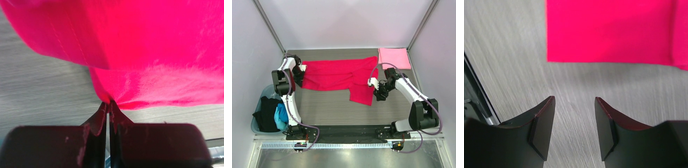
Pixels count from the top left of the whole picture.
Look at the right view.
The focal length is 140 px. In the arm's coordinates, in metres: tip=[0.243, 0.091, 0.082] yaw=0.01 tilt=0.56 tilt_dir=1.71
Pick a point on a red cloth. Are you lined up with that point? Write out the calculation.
Red cloth: pixel (611, 31)
Spot straight below the gripper: (578, 81)
Error right in the image ≈ 0.044 m
Error up in the image ≈ 0.073 m
Image right, in the arm's axes = (cos(yaw), sin(yaw)) = (cos(0.01), sin(0.01)) = (1.000, 0.010)
Image up, in the arm's axes = (-sin(yaw), cos(yaw)) = (-0.010, 1.000)
Move = error right · image right + error up · image up = 0.044 · (1.000, 0.010) + 0.073 · (-0.010, 1.000) = (0.043, 0.073) m
Target = tip + move = (0.243, 0.091) + (0.043, 0.073) = (0.286, 0.164) m
Distance to move = √(0.043² + 0.073²) = 0.085 m
Lined up (within 0.02 m)? 0.085 ≥ 0.02, so no
